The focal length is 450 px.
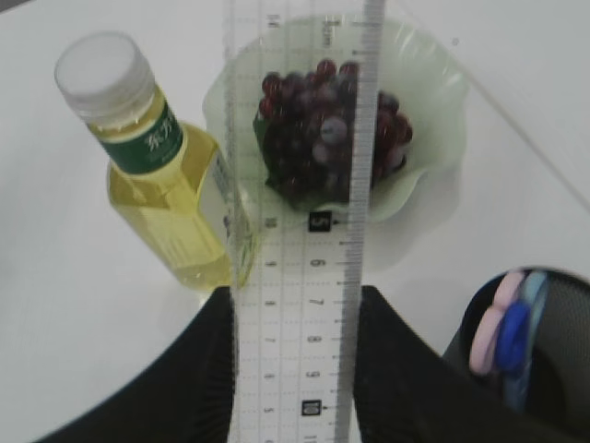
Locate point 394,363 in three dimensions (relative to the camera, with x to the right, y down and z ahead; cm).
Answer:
(1.7, 2.8, 8.0)

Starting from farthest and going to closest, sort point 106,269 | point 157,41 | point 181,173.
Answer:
1. point 157,41
2. point 106,269
3. point 181,173

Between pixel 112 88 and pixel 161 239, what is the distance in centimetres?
11.1

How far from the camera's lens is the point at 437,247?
0.357 metres

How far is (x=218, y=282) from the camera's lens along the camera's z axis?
0.345 meters

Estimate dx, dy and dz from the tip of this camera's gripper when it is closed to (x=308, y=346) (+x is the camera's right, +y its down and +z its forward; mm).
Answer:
(4, 9, -12)

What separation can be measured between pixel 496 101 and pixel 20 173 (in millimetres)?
469

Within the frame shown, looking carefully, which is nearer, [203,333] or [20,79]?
[203,333]

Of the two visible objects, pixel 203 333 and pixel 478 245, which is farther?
pixel 478 245

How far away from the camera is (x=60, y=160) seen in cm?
46.1

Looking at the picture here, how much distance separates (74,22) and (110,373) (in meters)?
0.458

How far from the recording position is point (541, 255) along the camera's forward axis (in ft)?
1.125

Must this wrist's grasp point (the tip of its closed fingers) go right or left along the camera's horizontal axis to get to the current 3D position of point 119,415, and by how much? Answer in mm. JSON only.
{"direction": "left", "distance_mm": 24}

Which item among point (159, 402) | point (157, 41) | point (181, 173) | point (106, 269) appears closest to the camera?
point (159, 402)

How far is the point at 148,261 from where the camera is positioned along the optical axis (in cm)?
38.5

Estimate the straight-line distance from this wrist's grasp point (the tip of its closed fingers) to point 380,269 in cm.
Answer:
24.3

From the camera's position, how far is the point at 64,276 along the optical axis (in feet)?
1.275

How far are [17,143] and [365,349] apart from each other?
0.509 meters

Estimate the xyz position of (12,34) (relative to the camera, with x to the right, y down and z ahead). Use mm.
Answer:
(-370, -220, 591)

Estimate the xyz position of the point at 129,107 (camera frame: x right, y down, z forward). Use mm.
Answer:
(-78, -45, 212)

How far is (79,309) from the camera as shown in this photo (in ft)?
1.214

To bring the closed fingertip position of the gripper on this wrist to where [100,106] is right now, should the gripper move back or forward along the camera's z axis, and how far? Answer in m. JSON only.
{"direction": "forward", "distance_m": 0.084}

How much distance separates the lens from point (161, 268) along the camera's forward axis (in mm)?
380

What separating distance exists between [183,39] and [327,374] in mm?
502

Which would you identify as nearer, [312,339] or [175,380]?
[175,380]

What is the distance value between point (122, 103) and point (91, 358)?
22.7 cm

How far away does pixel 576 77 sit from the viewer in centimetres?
42.3
